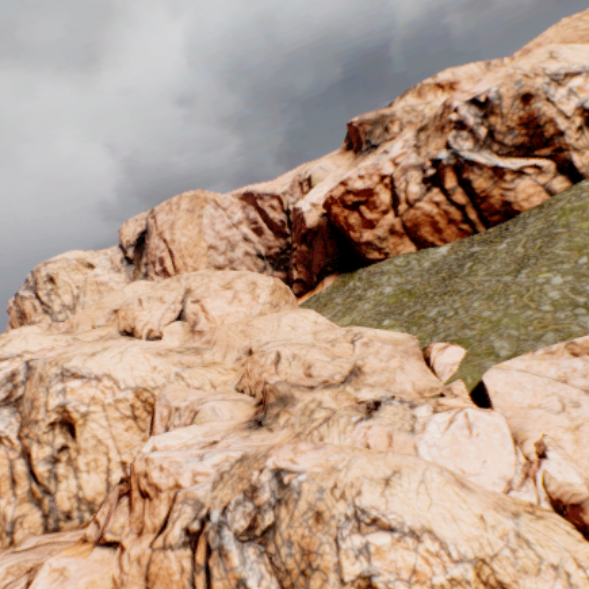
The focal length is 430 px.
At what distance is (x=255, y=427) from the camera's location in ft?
83.6

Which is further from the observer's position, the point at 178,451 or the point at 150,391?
the point at 150,391

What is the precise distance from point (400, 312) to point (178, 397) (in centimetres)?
2147

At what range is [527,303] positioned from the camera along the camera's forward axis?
31.4 metres

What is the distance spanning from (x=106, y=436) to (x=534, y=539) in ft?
88.8

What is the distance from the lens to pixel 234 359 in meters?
37.7

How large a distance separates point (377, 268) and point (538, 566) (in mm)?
38692

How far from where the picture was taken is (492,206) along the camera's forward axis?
154 ft

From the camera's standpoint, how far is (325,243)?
61.4 metres

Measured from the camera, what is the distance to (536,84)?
45.8 meters

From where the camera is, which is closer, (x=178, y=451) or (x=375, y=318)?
(x=178, y=451)

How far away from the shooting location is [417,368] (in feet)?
95.6

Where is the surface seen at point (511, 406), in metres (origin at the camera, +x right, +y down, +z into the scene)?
(10.49, 5.60, 21.95)

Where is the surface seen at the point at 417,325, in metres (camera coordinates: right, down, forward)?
(9.89, 2.70, 36.41)

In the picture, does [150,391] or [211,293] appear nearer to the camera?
[150,391]

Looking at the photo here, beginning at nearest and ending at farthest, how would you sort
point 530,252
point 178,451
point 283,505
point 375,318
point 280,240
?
point 283,505
point 178,451
point 530,252
point 375,318
point 280,240

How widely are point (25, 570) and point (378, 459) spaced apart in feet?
67.9

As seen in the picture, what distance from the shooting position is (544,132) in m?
45.3

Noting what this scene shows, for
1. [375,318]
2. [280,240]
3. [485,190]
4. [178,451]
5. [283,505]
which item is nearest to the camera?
[283,505]

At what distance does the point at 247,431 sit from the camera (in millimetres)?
25133

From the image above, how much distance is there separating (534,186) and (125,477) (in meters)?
44.8

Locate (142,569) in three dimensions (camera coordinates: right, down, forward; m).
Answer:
(-6.15, 11.13, 16.35)

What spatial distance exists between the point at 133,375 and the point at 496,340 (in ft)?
85.6
